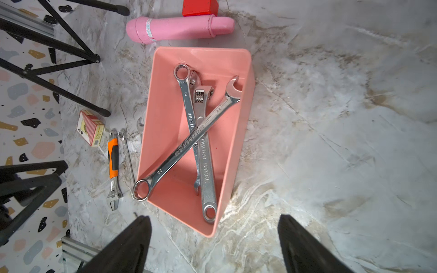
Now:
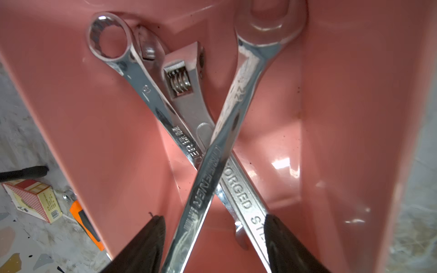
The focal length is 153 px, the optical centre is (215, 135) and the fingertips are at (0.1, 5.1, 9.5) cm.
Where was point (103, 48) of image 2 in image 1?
[178, 74]
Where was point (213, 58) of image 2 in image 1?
[215, 94]
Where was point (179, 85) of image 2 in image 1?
[198, 98]
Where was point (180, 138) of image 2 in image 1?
[189, 118]
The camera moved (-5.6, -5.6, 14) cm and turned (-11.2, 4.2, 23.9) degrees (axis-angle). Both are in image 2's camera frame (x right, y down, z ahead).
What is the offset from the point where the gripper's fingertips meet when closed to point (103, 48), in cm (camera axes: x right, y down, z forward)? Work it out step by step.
Match in image 1: (178, 74)
Lens distortion: small, but non-square pixels can throw off triangulation
Depth by eye ≈ 10.5 cm
Right of the camera ≈ -7.7 cm
Down from the camera ≈ -5.6 cm
From the fingertips = (right, down, depth) - fingertips = (-7.7, -5.6, 10.5) - (0.1, 5.1, 9.5) = (-7.8, -10.7, 1.0) cm
Would closing now pinch that exact spot? no
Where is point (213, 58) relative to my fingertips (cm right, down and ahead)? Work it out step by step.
Match in image 1: (215, 94)
Lens distortion: small, but non-square pixels can throw off triangulation
Depth by eye ≈ 12.3 cm
Right of the camera ≈ -0.2 cm
Down from the camera ≈ -5.8 cm
From the fingertips = (right, down, depth) - fingertips = (-0.2, -5.8, 12.3) - (0.1, 5.1, 9.5) = (-0.3, -10.9, 2.8) cm
Would closing now pinch that exact spot? no
